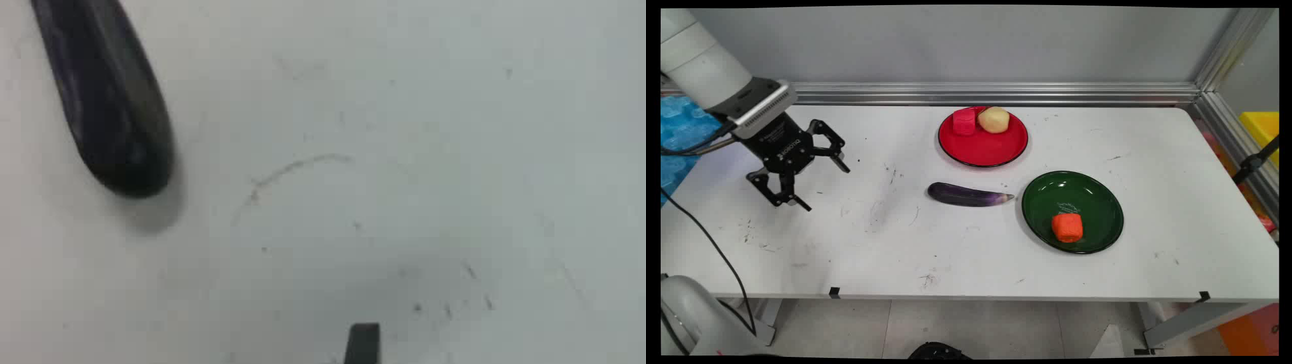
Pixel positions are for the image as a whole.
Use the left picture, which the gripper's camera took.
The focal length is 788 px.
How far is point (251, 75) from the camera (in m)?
0.393
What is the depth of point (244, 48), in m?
0.395
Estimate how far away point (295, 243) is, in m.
0.383
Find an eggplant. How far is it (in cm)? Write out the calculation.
Location: (98, 88)
Endpoints: (46, 54), (130, 23)
Apparent size = √((130 − 46)² + (54 − 23)²) = 90 px
True size ≈ 4.2 cm
Distance from the camera = focal length × true size ÷ apparent size = 788 × 4.2 ÷ 90 = 36.8 cm
